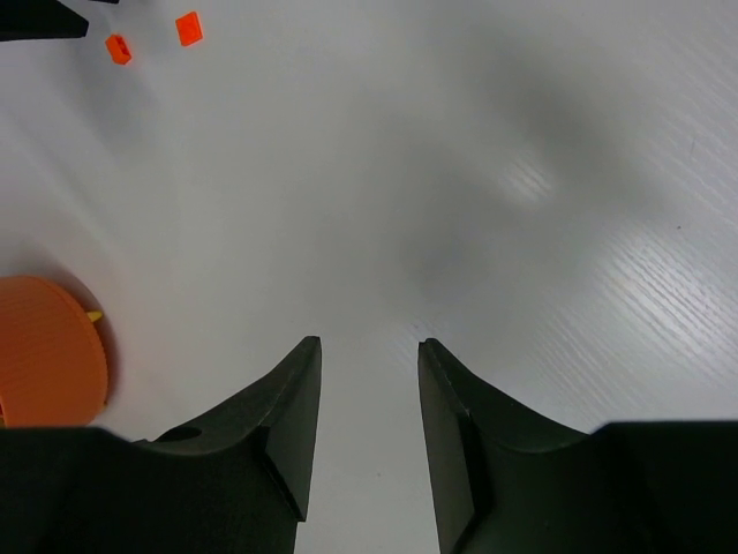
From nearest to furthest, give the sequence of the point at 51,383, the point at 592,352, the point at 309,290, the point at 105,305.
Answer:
the point at 592,352
the point at 309,290
the point at 51,383
the point at 105,305

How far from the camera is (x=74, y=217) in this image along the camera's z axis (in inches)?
14.45

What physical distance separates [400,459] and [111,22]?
14.15 inches

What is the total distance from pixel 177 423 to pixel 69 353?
9.8 cm

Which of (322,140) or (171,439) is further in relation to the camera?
(322,140)

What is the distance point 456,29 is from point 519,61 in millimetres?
37

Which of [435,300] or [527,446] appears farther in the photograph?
[435,300]

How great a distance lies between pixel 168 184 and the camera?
12.73 inches

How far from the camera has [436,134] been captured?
0.248m

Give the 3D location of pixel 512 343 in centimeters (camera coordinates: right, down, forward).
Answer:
(7.7, 3.5, 25.8)

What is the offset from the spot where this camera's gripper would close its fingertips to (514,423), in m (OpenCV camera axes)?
(0.027, 0.003, -0.070)

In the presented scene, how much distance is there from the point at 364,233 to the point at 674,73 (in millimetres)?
172

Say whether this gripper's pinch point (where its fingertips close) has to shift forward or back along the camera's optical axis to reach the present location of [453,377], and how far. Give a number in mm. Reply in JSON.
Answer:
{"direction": "back", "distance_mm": 42}

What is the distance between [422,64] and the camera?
0.793 ft

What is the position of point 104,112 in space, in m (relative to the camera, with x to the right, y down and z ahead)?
(-0.201, -0.125, 0.331)

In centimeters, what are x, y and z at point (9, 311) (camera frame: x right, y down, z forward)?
(-26.3, 2.0, 32.1)

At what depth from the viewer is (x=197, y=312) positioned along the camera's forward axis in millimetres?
341

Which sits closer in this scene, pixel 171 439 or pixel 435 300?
pixel 171 439

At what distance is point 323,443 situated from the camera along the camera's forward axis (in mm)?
325

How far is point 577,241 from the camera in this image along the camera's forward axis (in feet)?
0.767

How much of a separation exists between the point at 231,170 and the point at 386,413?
19.2 centimetres

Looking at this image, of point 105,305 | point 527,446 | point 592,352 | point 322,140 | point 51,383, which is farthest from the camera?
point 105,305

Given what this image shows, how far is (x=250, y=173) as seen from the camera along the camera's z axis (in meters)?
0.297

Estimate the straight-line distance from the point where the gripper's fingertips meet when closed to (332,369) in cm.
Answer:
16.5

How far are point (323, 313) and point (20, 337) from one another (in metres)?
0.216

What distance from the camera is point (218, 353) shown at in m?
0.342

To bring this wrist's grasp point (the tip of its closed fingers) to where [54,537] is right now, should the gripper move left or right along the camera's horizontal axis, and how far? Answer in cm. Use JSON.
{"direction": "left", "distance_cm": 1.9}
